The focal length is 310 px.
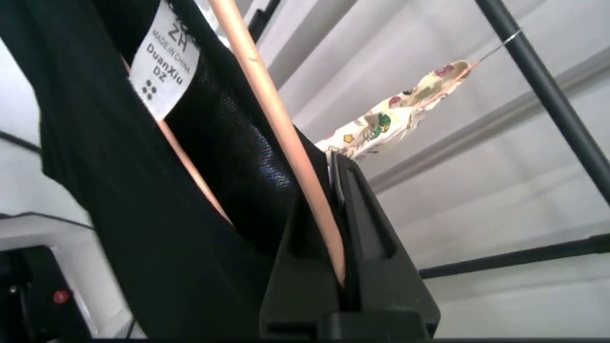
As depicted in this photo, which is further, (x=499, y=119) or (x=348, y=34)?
(x=348, y=34)

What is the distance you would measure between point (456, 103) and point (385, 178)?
0.352 meters

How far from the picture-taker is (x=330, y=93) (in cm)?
121.7

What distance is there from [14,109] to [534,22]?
152.3cm

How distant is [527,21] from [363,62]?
18.73 inches

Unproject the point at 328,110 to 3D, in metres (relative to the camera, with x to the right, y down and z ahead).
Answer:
(0.112, -0.238, 1.240)

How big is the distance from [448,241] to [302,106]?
0.775 metres

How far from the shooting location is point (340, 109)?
1194 mm

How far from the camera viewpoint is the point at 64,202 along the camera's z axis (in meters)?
0.993

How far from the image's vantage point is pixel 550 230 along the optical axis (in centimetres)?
78.8

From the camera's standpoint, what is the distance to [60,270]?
2.443ft

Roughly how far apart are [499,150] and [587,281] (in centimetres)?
38.7

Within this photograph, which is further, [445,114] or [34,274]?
[445,114]

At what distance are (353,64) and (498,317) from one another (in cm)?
95.4

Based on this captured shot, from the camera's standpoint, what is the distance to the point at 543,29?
0.708 m

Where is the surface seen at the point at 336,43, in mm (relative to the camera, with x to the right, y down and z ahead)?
(134, -465, 1128)

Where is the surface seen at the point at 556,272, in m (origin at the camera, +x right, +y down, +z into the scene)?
(0.679, 0.270, 0.801)

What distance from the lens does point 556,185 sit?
75.9 centimetres

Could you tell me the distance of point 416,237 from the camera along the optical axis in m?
1.073

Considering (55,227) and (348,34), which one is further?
(348,34)

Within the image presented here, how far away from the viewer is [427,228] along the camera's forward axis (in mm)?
1036
